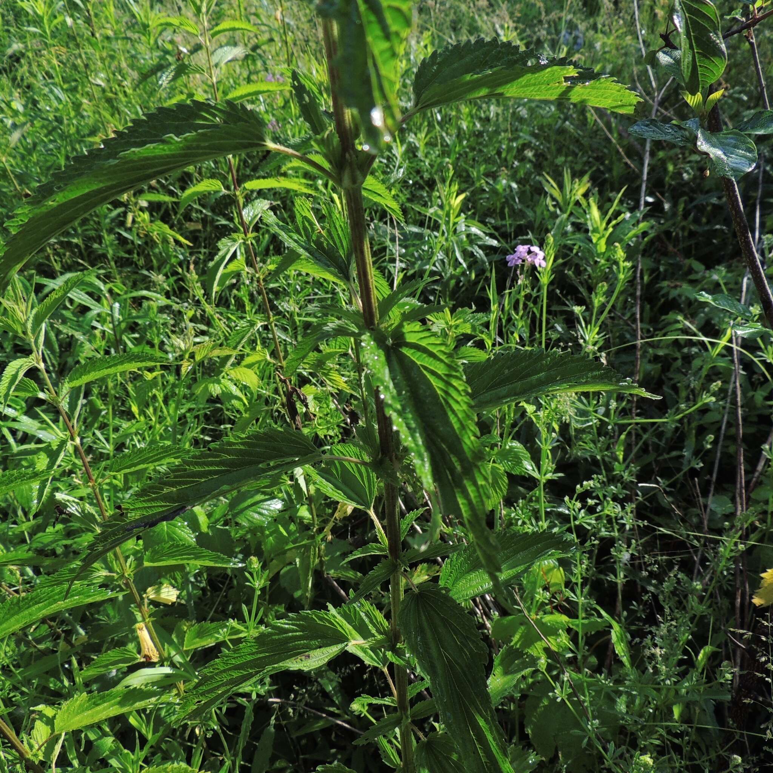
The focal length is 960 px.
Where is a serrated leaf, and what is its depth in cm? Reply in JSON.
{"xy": [435, 422], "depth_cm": 37.1}
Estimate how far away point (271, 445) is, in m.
0.44
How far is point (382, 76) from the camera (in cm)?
29.5
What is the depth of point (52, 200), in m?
0.36
